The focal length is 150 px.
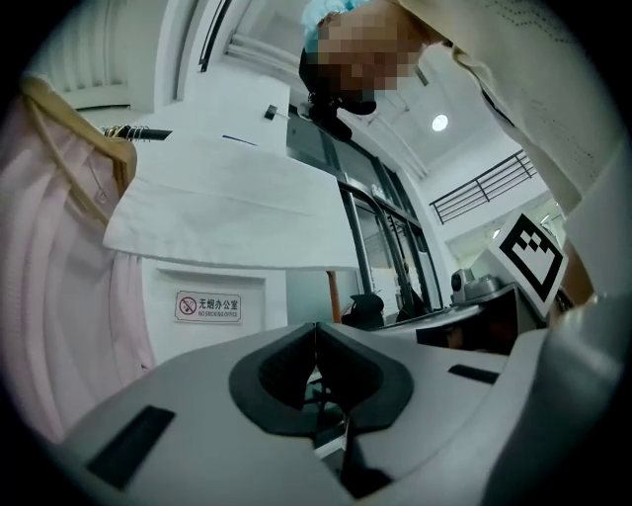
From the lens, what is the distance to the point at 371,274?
1.41 metres

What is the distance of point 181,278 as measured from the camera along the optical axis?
0.44 meters

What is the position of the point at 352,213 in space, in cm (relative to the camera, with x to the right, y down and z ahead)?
(43.5, -41.0, 165.5)

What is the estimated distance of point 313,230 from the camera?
0.29m

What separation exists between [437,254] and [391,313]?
2513 mm

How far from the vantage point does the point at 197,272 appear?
0.46 m

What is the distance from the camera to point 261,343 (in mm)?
71

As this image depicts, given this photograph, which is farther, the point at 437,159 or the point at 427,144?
the point at 437,159

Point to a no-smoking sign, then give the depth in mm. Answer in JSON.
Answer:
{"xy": [207, 306], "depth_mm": 472}

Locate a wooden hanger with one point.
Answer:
(74, 115)

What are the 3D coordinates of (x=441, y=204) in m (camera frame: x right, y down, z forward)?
(4.019, -1.439, 3.755)

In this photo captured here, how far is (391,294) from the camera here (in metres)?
1.65

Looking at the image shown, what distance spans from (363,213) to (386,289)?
102.2cm

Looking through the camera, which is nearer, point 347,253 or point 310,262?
point 310,262

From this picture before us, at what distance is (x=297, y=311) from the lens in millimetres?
1017

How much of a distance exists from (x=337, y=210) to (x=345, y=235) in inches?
2.82

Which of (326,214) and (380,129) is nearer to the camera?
(326,214)

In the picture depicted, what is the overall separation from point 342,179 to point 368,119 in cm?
245.7

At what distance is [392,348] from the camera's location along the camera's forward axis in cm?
6.1
